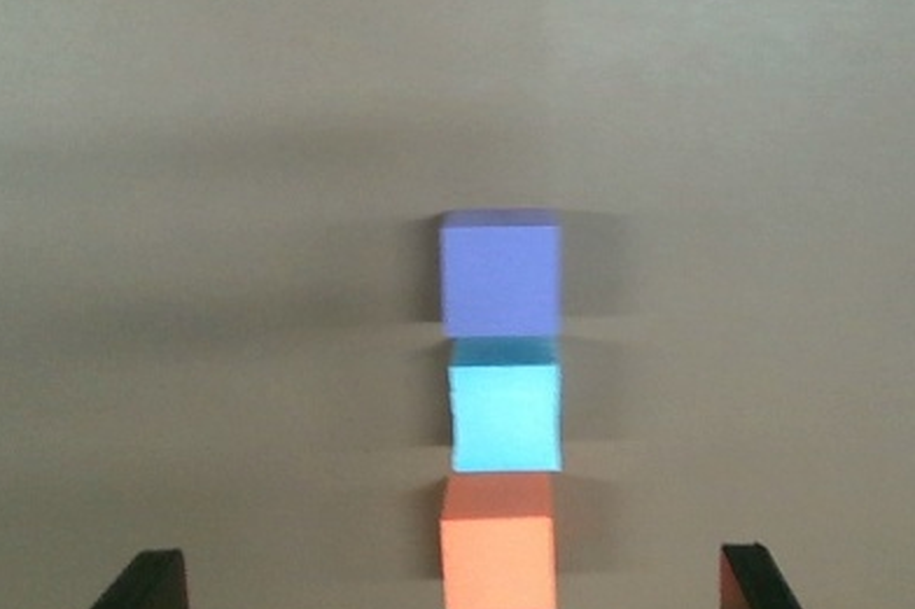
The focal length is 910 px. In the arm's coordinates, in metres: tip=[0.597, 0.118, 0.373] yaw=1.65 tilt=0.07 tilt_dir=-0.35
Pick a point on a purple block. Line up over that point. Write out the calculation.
Purple block: pixel (500, 253)
Spot straight below the gripper: (505, 239)
Gap right in the picture ~ -0.003 m
Gap up in the picture ~ -0.008 m
Picture right, in the arm's axes = (cos(yaw), sin(yaw)) = (cos(1.65), sin(1.65)) = (-0.079, 0.997)
Picture up, in the arm's axes = (-sin(yaw), cos(yaw)) = (-0.997, -0.079)
Move = gap right * picture right + gap up * picture up = -0.003 * (-0.079, 0.997) + (-0.008) * (-0.997, -0.079) = (0.008, -0.002) m
Target = tip + move = (0.597, 0.118) + (0.008, -0.002) = (0.605, 0.116) m
Distance to move = sqrt(0.008**2 + (-0.002)**2) = 0.008 m
Lined up already (within 0.02 m)? 0.008 < 0.02, so yes
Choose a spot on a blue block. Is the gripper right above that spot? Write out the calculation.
Blue block: pixel (505, 379)
Spot straight below the gripper: (505, 239)
Gap right in the picture ~ -0.002 m
Gap up in the picture ~ -0.080 m
Picture right, in the arm's axes = (cos(yaw), sin(yaw)) = (cos(1.65), sin(1.65)) = (-0.079, 0.997)
Picture up, in the arm's axes = (-sin(yaw), cos(yaw)) = (-0.997, -0.079)
Move = gap right * picture right + gap up * picture up = -0.002 * (-0.079, 0.997) + (-0.080) * (-0.997, -0.079) = (0.080, 0.004) m
Target = tip + move = (0.597, 0.118) + (0.080, 0.004) = (0.677, 0.122) m
Distance to move = sqrt(0.080**2 + 0.004**2) = 0.080 m
Lined up (within 0.02 m)? 0.080 >= 0.02, so no
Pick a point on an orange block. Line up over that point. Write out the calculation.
Orange block: pixel (496, 514)
Spot straight below the gripper: (505, 239)
Gap right in the picture ~ -0.009 m
Gap up in the picture ~ -0.161 m
Picture right, in the arm's axes = (cos(yaw), sin(yaw)) = (cos(1.65), sin(1.65)) = (-0.079, 0.997)
Picture up, in the arm's axes = (-sin(yaw), cos(yaw)) = (-0.997, -0.079)
Move = gap right * picture right + gap up * picture up = -0.009 * (-0.079, 0.997) + (-0.161) * (-0.997, -0.079) = (0.161, 0.004) m
Target = tip + move = (0.597, 0.118) + (0.161, 0.004) = (0.758, 0.122) m
Distance to move = sqrt(0.161**2 + 0.004**2) = 0.161 m
Lined up already (within 0.02 m)? 0.161 >= 0.02, so no
